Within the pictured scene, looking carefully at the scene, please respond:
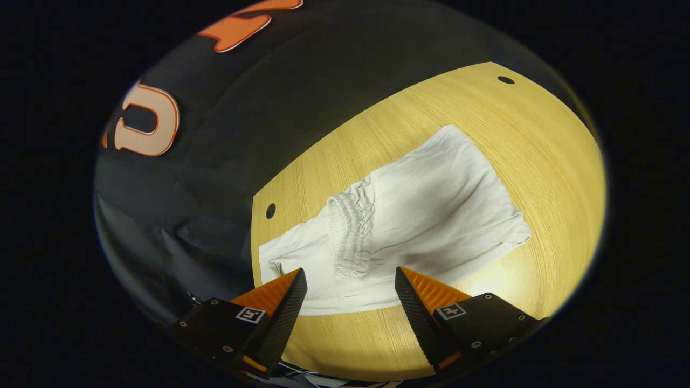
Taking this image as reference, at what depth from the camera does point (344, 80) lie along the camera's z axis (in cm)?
32.0

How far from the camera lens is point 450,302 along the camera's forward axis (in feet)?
0.243

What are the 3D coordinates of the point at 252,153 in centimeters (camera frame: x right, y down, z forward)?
(-28.1, -15.1, 44.8)

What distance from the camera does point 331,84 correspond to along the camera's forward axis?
12.76 inches

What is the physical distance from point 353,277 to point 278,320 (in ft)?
0.606

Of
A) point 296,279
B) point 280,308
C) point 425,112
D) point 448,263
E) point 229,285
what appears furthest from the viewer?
point 229,285

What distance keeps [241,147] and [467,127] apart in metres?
0.560

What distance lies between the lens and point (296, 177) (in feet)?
1.779

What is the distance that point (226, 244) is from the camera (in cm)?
78.0

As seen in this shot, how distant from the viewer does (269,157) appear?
496 mm

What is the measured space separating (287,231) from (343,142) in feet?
1.036

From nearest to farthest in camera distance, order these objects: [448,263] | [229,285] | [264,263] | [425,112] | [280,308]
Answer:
1. [280,308]
2. [448,263]
3. [425,112]
4. [264,263]
5. [229,285]

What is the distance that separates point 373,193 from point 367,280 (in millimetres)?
161

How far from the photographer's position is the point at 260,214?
0.615m

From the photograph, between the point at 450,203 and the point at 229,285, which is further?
the point at 229,285

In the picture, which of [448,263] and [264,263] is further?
[264,263]

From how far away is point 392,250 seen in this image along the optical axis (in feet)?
0.735

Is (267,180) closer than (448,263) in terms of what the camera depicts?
No

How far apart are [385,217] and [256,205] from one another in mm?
609

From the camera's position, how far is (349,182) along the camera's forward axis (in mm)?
392

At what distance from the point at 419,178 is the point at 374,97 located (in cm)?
32.0

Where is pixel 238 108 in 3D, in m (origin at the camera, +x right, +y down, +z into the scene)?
(-0.251, -0.239, 0.290)

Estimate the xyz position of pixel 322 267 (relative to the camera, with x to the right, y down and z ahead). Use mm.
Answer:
(-45, 150, 306)
